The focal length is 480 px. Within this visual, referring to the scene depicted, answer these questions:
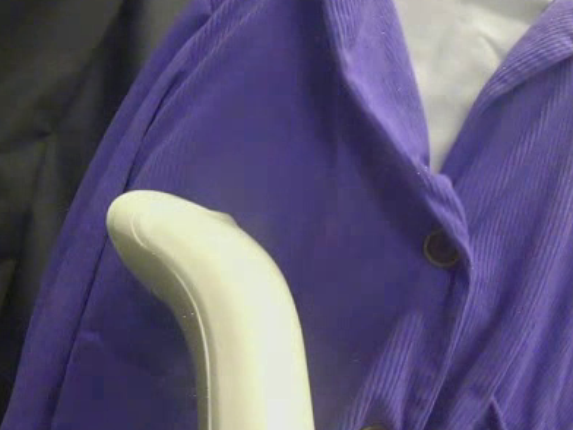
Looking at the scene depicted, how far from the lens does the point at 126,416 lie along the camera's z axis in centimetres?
23.0

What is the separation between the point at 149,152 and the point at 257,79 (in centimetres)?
7.6

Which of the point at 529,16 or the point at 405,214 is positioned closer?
the point at 405,214

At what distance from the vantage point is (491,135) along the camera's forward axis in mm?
255

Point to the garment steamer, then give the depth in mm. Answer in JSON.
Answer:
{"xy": [244, 426], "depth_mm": 102}

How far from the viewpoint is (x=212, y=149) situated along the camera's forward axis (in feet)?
0.830

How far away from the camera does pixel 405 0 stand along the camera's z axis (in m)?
0.289

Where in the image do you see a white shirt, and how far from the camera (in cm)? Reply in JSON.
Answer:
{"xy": [456, 46], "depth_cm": 27.9}

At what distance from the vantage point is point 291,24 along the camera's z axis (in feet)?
0.838

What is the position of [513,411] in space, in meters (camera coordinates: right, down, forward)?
(0.128, 0.116, 0.221)

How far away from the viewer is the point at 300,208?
0.246m

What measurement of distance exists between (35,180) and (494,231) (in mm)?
746

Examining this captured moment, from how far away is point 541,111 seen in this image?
0.253 meters

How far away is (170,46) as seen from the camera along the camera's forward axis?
0.287m

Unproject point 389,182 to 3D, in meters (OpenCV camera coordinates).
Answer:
(0.051, -0.020, 0.237)

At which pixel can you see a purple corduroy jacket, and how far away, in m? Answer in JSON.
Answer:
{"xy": [317, 250], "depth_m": 0.244}

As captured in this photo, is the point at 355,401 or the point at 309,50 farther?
the point at 309,50

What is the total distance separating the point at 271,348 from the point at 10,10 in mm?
808

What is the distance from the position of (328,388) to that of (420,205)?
0.117 meters
